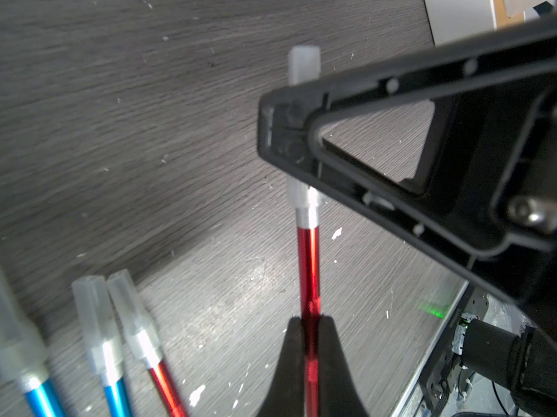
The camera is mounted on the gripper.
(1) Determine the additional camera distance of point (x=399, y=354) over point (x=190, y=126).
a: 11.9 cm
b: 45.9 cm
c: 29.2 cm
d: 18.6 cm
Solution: a: 11.9 cm
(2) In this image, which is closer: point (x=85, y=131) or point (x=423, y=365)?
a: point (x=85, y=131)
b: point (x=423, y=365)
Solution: a: point (x=85, y=131)
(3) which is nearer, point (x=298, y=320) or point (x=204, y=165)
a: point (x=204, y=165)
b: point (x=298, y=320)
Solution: b: point (x=298, y=320)
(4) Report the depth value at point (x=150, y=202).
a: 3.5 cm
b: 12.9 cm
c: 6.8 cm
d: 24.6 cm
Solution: b: 12.9 cm
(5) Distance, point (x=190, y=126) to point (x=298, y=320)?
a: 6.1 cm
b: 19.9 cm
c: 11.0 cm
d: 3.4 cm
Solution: c: 11.0 cm
